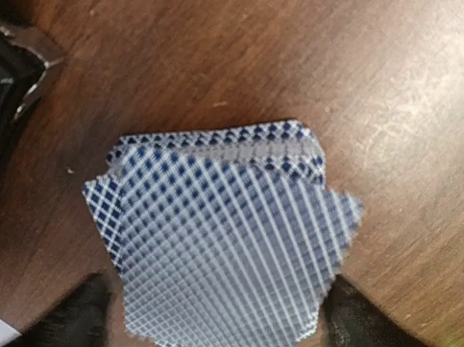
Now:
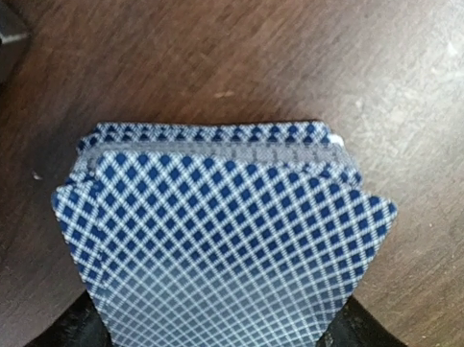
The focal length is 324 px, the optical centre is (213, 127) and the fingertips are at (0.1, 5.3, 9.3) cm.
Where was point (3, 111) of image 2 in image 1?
[42, 119]
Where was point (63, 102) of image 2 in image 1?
[93, 111]
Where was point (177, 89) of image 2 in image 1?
[183, 101]
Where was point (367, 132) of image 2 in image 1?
[336, 131]
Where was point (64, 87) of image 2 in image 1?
[94, 100]
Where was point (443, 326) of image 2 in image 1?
[426, 306]
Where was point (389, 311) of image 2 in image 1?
[371, 287]
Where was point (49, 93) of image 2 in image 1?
[81, 104]
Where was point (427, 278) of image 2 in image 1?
[404, 258]
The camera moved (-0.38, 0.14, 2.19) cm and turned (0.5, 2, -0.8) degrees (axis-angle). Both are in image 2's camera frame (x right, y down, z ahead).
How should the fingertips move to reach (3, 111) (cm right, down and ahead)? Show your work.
Same point in image 1: (42, 119)
Lens distortion: too large to triangulate
Depth by eye ≈ 7.7 cm
Right of the camera ≈ -5.9 cm
Down from the camera ≈ -0.4 cm
Offset = (right, down, depth) − fingertips = (-5.9, -0.4, 7.7) − (0.1, 5.3, 9.3) = (-6.0, -5.7, -1.6) cm
Between the fingers? no
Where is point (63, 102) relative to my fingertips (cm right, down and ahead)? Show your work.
Same point in image 1: (93, 111)
Lens distortion: too large to triangulate
Depth by eye ≈ 7.6 cm
Right of the camera ≈ -3.8 cm
Down from the camera ≈ -0.6 cm
Offset = (right, down, depth) − fingertips = (-3.8, -0.6, 7.6) − (0.1, 5.3, 9.3) = (-3.9, -5.9, -1.7) cm
Between the fingers? no
